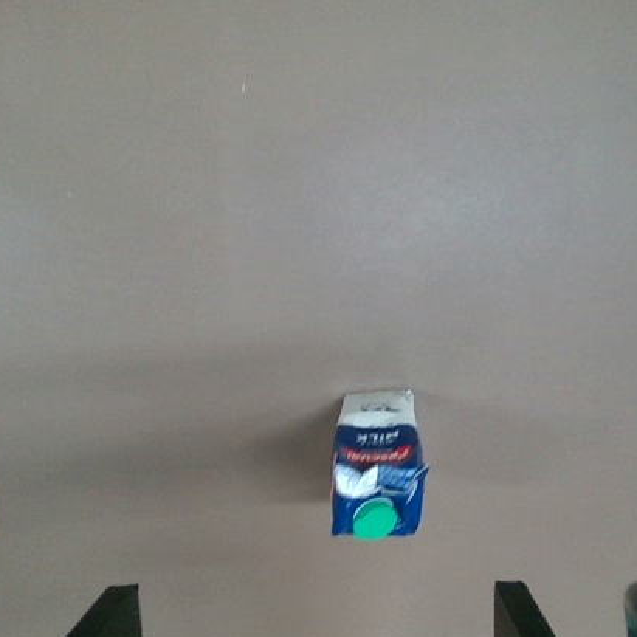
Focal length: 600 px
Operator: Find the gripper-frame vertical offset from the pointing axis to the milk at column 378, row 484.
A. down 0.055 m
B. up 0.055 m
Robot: A
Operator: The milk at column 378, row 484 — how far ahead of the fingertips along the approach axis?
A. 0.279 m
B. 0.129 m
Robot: A
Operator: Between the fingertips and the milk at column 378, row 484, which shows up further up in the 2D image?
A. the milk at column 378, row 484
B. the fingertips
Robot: A
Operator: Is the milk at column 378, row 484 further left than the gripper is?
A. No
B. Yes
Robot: A
